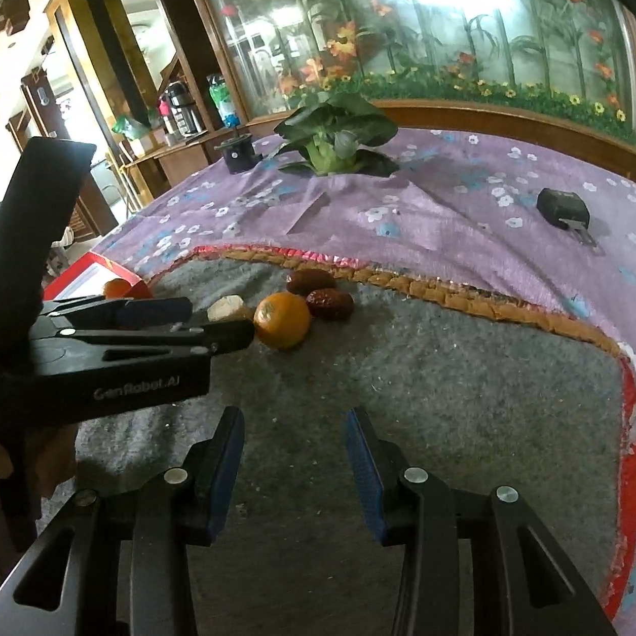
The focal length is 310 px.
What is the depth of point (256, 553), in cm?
11.3
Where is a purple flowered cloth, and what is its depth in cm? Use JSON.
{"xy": [457, 216], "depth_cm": 21.6}
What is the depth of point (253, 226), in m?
0.322
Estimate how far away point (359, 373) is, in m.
0.162
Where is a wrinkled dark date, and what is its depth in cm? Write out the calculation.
Location: (327, 303)
Edge pixels: (330, 288), (330, 320)
Size in pixels = 320 − 288 = 32 px
True size ≈ 1.9 cm
Depth = focal length × true size / size in pixels = 310 × 1.9 / 32 = 18.4 cm
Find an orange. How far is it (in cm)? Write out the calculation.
Location: (282, 316)
Edge pixels: (275, 293), (289, 347)
Size in pixels = √((289 − 275)² + (347 − 293)²) = 56 px
True size ≈ 3.2 cm
Depth = focal length × true size / size in pixels = 310 × 3.2 / 56 = 17.7 cm
